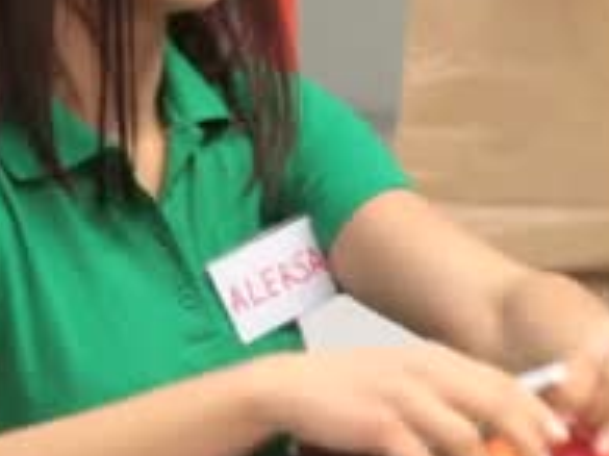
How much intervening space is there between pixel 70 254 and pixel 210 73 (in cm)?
28

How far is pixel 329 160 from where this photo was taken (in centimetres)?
317

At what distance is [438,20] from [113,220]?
6.69 feet

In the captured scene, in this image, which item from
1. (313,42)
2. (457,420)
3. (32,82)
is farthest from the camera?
(313,42)

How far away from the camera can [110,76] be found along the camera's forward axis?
2.90m

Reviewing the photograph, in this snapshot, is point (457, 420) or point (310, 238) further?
point (310, 238)

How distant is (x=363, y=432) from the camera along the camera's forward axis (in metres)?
2.36

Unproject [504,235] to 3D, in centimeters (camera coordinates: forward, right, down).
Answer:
(496, 20, 1)

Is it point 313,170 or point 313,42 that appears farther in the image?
point 313,42

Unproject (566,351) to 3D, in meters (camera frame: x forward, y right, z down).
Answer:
(2.92, 0.16, 0.07)

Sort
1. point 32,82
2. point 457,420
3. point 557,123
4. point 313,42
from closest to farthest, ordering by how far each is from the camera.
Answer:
point 457,420, point 32,82, point 557,123, point 313,42

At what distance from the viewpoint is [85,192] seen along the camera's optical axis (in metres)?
2.91

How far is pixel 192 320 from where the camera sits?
116 inches

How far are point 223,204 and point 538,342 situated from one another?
231mm

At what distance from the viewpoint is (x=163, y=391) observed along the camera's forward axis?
8.21ft

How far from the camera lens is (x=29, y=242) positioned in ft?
9.39

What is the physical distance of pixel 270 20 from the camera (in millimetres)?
3150

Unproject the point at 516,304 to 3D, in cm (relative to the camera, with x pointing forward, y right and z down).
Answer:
(300, 13, 5)

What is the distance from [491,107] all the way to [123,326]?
2.09 meters

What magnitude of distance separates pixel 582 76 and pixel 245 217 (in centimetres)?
188

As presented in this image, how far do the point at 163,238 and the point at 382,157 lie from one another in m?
0.29

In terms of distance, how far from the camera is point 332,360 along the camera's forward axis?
7.92 ft

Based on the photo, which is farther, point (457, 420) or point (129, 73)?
point (129, 73)
